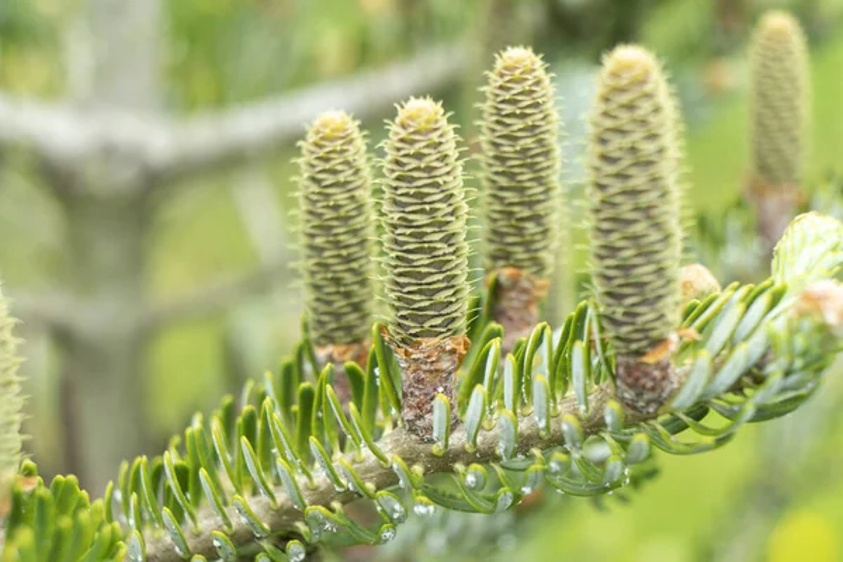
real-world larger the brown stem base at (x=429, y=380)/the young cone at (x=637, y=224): young cone
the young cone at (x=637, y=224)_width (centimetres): 1.3
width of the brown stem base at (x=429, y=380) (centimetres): 0.9
